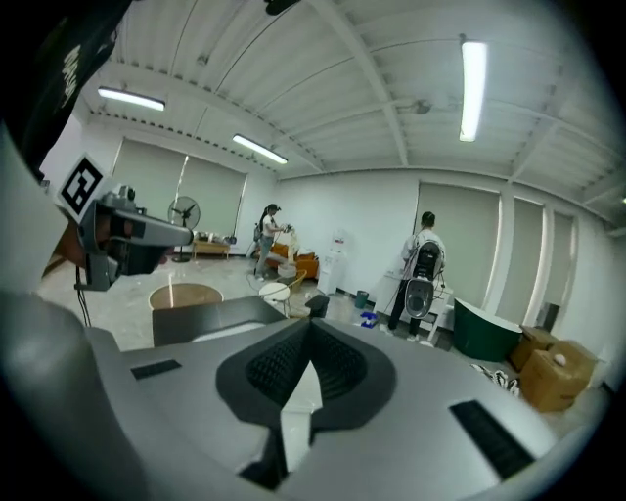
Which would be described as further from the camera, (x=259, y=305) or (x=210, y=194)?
(x=210, y=194)

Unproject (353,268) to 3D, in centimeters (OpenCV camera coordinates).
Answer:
(79.5, 41.9, 289.6)

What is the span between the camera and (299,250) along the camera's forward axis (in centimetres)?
355.1

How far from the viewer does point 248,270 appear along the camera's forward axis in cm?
316.3

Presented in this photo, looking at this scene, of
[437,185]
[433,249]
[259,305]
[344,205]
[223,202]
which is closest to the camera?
[259,305]

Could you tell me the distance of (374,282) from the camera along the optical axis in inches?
103.35

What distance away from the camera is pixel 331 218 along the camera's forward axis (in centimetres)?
330.1

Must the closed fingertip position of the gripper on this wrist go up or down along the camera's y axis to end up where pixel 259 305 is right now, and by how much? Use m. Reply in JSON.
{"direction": "down", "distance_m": 0.210}

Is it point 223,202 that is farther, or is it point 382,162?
point 223,202

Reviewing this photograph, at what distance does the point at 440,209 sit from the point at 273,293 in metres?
2.853

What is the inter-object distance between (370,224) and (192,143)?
180.36 inches

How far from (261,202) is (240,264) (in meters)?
2.081

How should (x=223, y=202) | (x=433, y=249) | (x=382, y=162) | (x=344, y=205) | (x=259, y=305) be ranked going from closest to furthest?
(x=259, y=305)
(x=433, y=249)
(x=382, y=162)
(x=344, y=205)
(x=223, y=202)

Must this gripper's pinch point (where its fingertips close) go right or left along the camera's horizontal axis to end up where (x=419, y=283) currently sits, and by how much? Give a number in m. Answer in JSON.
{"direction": "right", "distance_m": 1.174}

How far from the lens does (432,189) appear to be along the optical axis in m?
2.103

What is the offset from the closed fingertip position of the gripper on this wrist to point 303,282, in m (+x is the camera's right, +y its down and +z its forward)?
(-0.219, 0.696, 3.032)

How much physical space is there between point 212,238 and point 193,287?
114.89 inches

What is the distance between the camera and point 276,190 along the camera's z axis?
4.595m

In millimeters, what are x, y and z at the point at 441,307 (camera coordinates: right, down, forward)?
(1730, 814, 1549)

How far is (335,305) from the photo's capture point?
2.385 metres

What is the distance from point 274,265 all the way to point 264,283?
0.864m

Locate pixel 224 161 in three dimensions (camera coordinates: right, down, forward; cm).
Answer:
(-240.6, -230.8, 327.1)

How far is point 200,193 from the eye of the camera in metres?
3.155

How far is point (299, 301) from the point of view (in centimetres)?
224.6

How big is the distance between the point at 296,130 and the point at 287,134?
0.215m

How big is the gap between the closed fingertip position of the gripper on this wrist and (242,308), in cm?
56.7

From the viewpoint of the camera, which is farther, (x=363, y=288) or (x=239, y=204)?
(x=239, y=204)
